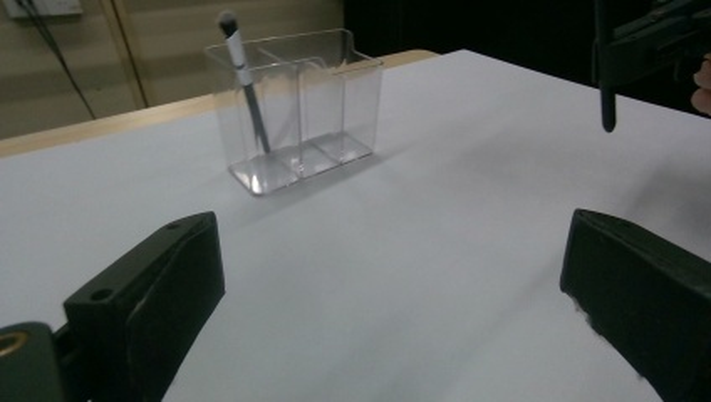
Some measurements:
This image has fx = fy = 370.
pixel (x=255, y=364) camera distance - 18 cm
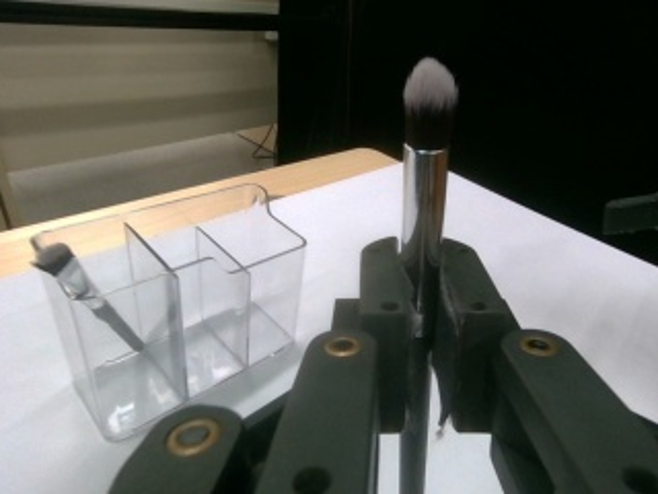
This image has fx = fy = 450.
pixel (x=360, y=342) camera distance - 7 cm
